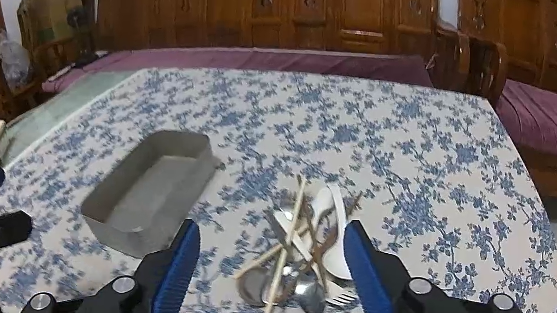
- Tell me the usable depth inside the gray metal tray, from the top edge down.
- 0.050 meters
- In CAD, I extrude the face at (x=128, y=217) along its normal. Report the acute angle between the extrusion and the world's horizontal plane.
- 89 degrees
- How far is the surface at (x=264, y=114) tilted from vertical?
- 90 degrees
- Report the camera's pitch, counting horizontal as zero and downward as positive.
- 36 degrees
